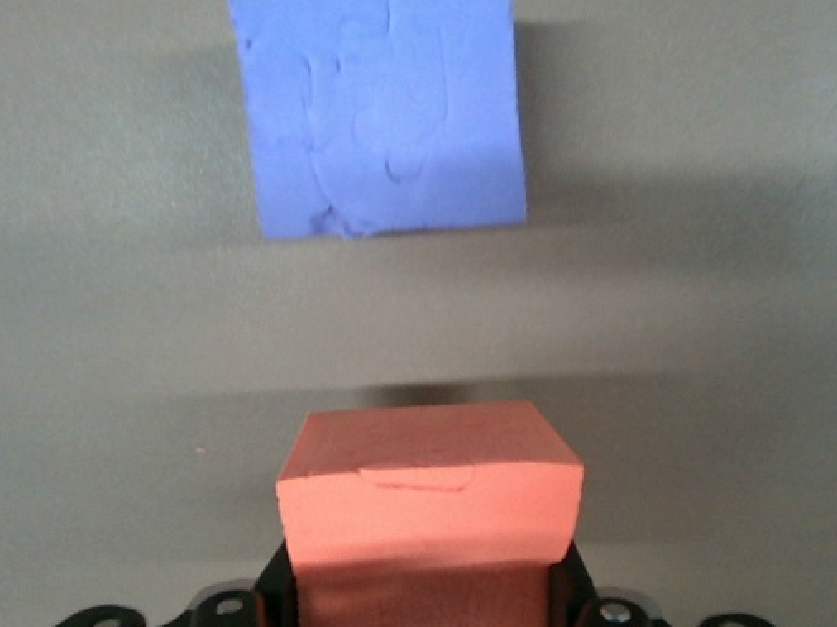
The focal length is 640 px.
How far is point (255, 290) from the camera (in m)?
0.209
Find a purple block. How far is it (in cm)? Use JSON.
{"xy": [377, 57], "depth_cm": 13.8}
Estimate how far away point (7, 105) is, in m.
0.197
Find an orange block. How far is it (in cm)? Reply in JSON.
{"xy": [429, 516], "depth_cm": 13.0}
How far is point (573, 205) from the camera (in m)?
0.203
